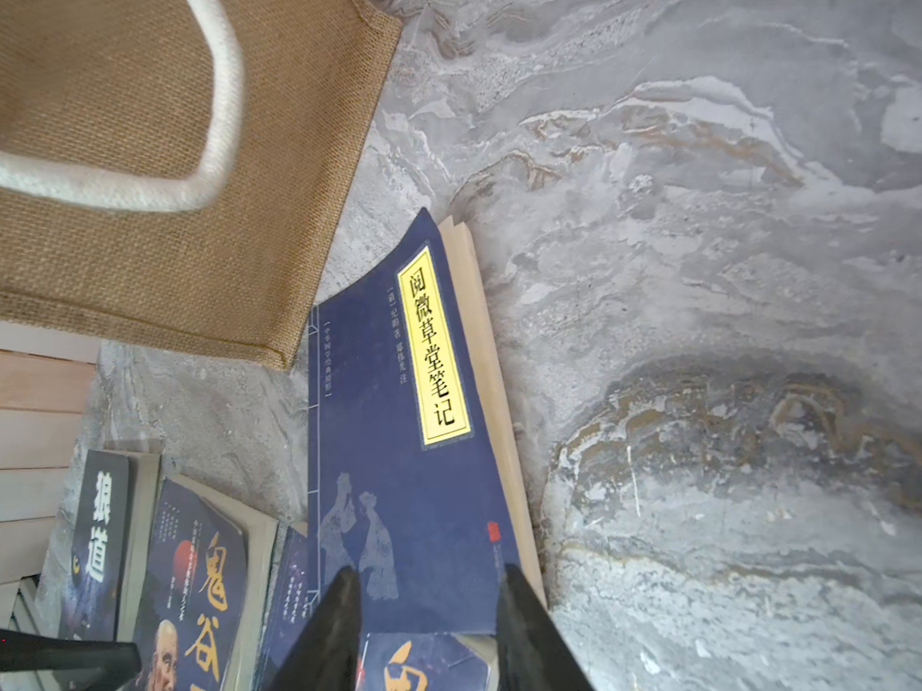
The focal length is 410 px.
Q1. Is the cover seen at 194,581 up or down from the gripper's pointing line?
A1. down

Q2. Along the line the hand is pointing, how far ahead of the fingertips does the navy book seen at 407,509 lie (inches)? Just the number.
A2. 3.5

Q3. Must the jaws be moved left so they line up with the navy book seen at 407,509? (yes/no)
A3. yes

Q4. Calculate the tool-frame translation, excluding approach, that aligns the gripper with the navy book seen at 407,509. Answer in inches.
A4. 0.5 to the left, then 2.7 down

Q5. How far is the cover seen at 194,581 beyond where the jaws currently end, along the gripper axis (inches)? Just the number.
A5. 5.5

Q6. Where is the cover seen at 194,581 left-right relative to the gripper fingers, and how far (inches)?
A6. 7.0 to the left

